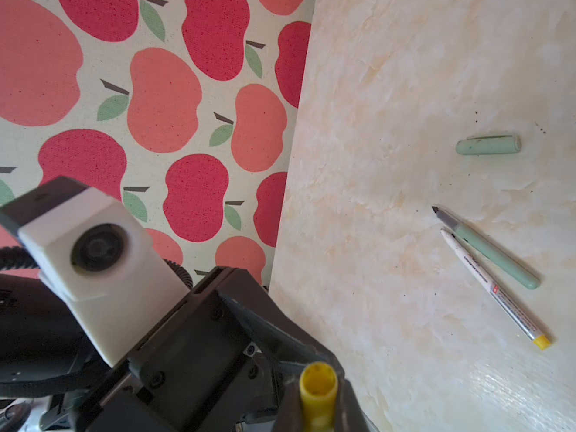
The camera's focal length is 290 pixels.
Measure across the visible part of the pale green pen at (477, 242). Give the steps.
Real size ≈ 11.5 cm
Endpoints: (432, 209), (537, 286)
Size in the image = √((537 - 432)² + (286 - 209)²) = 130 px
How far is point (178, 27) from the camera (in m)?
0.589
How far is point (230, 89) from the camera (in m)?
0.655
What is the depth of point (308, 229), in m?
0.579
